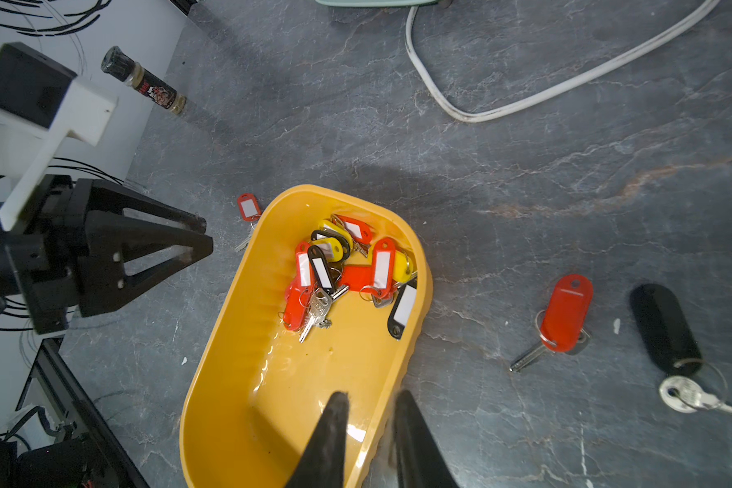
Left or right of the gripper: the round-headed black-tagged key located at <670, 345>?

The answer is right.

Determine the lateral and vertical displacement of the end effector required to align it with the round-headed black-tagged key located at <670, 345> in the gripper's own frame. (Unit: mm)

You'd move 170 mm to the right and 32 mm down.

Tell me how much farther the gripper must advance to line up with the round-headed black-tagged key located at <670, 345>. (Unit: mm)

That'd be 54 mm.

